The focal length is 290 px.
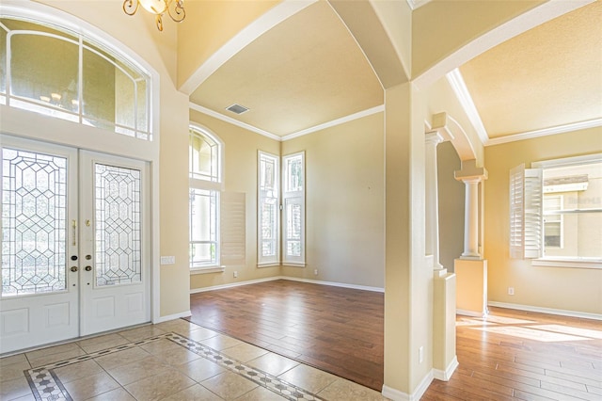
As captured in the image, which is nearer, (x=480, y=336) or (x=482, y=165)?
(x=480, y=336)

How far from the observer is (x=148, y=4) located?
2393mm

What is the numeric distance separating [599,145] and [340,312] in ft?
16.9

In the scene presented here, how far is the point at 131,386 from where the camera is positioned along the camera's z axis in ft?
8.34

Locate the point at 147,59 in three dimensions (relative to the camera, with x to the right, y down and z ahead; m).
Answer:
(-2.24, -2.05, 4.26)

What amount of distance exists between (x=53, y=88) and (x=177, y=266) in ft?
9.13

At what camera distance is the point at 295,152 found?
25.6 feet

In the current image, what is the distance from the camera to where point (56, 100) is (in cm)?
352

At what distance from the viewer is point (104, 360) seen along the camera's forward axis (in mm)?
3002

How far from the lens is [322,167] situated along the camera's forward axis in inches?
285

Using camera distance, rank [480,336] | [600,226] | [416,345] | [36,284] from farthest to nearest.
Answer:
[600,226] → [480,336] → [36,284] → [416,345]

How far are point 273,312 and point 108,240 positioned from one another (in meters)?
2.63

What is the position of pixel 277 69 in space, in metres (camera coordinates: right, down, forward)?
(-0.36, -2.06, 4.58)

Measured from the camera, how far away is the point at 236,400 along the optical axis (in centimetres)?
235

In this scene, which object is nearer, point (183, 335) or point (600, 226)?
point (183, 335)

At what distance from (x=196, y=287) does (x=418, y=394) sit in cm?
487

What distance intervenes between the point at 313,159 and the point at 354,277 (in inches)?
119

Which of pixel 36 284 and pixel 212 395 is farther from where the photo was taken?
pixel 36 284

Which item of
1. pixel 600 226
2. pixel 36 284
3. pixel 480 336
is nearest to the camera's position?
pixel 36 284

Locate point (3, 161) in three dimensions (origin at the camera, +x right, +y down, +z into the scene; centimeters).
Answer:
(-320, -42, 313)

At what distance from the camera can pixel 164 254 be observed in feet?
14.3

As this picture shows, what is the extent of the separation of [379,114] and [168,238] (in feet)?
15.7

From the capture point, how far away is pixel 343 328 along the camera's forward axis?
4.01m
